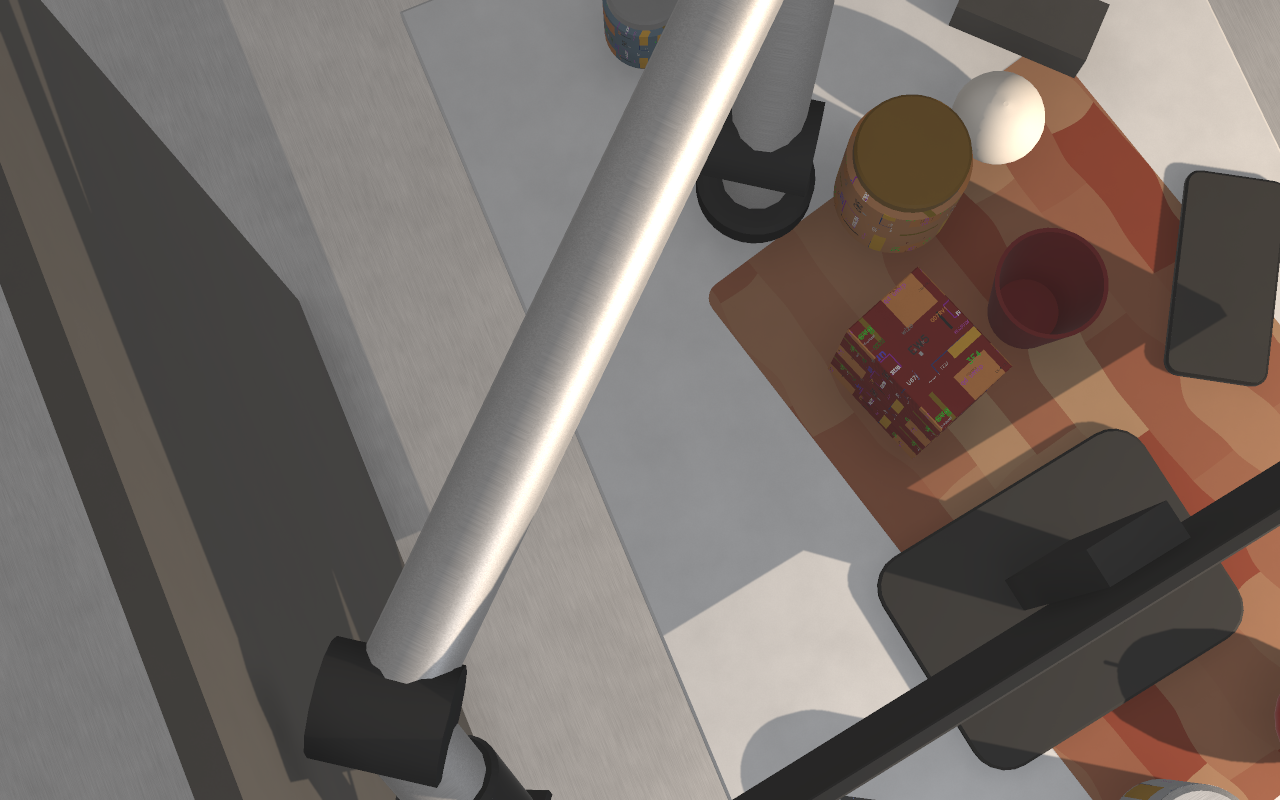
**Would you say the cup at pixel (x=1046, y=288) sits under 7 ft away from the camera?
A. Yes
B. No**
A

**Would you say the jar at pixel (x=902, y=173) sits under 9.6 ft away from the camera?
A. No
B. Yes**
B

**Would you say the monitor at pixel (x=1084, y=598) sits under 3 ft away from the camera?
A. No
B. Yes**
A

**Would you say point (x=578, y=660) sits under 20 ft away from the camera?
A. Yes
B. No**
A

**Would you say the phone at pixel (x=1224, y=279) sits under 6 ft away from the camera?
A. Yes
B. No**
A

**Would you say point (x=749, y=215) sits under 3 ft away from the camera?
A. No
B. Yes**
A

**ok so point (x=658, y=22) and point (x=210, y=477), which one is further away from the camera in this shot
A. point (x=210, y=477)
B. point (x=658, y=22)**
B

